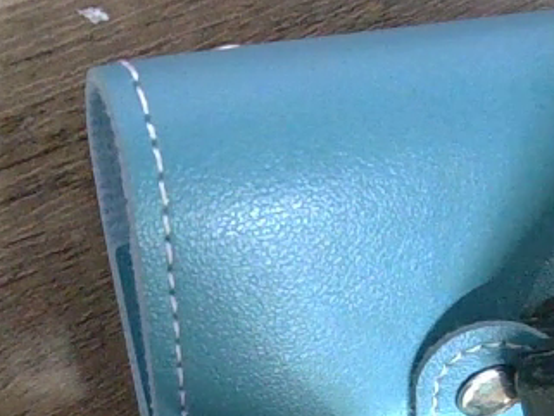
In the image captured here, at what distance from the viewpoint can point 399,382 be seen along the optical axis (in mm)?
88

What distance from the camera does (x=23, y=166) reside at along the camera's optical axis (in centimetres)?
7.5

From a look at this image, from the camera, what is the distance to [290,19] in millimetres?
88

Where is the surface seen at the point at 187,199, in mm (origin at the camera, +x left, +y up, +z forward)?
(9, 1, 64)

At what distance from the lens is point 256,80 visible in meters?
0.069

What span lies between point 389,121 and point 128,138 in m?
0.028

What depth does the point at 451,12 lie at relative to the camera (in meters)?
0.101

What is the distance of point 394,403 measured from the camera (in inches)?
3.50

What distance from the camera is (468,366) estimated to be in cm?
9.1

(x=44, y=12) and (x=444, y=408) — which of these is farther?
(x=444, y=408)

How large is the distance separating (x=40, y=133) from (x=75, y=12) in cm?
1.4

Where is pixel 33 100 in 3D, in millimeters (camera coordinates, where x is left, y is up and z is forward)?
(27, 12, 74)

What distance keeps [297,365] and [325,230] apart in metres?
0.017

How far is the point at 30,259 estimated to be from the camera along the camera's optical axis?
0.254 feet

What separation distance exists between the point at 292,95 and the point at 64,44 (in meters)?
0.026

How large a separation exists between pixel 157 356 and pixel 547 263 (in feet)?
0.183

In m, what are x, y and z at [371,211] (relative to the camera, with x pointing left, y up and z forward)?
(-0.010, 0.000, 0.076)

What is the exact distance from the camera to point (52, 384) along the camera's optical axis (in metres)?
0.082

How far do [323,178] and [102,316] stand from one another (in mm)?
34
